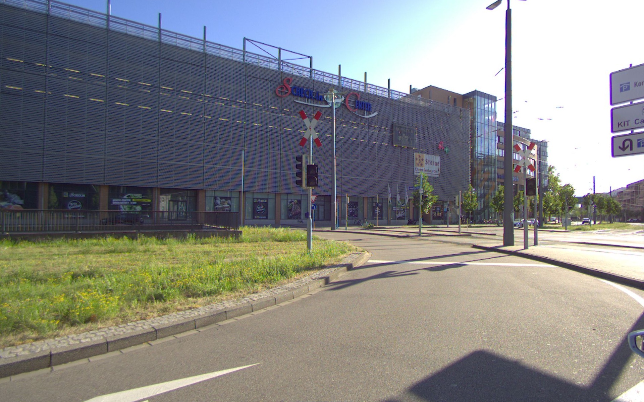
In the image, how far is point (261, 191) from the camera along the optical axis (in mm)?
47643

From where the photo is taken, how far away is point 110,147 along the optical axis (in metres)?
37.8

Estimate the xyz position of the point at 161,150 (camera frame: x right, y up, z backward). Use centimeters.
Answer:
(-2001, 629, -4062)

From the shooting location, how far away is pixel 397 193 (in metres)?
57.3

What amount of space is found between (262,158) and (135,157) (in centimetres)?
1570

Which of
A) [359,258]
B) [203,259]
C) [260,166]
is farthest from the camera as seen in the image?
[260,166]

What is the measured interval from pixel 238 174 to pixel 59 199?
19.9m

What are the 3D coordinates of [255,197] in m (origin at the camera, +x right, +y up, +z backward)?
(-9.90, 0.83, -47.04)

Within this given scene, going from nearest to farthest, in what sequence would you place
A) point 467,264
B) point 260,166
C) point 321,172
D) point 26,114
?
point 467,264
point 26,114
point 260,166
point 321,172

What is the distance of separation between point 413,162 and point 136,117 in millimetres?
45297

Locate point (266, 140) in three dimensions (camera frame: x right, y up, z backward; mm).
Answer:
(-8254, 8724, -47374)

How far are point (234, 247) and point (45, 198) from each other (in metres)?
33.7

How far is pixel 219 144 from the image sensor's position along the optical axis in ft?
144

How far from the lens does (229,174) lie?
1762 inches

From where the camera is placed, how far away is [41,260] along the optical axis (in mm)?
9222

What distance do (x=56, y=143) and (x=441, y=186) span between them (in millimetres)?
60954

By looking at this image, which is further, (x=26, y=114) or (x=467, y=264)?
(x=26, y=114)

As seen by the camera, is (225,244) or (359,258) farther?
(225,244)

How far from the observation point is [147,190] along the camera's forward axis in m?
40.2

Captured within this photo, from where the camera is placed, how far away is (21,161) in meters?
34.2

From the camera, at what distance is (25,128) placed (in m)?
34.3

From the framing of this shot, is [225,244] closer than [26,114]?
Yes

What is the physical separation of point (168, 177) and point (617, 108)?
138ft
